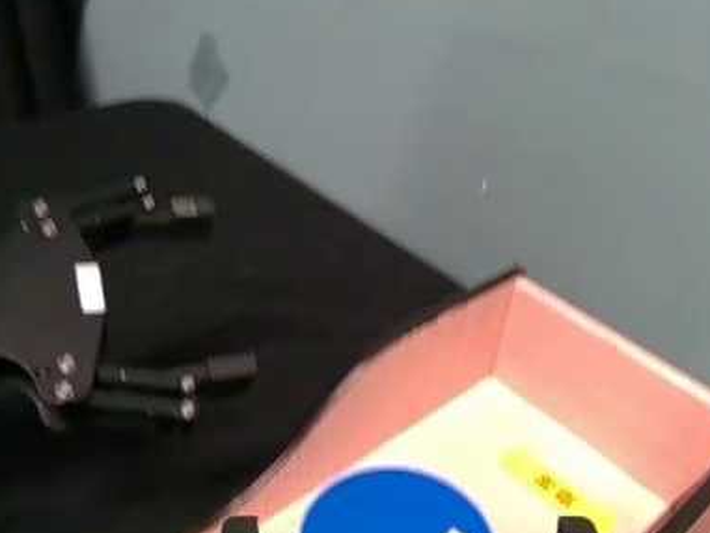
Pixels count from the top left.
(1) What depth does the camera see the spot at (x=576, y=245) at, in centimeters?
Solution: About 45.1cm.
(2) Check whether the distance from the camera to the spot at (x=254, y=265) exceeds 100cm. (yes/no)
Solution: No.
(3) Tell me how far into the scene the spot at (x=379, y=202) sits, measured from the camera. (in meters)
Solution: About 0.583m.
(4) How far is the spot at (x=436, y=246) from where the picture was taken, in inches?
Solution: About 21.6in.
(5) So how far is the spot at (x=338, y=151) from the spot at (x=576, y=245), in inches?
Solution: About 8.9in.
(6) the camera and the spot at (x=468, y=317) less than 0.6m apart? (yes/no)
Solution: Yes.
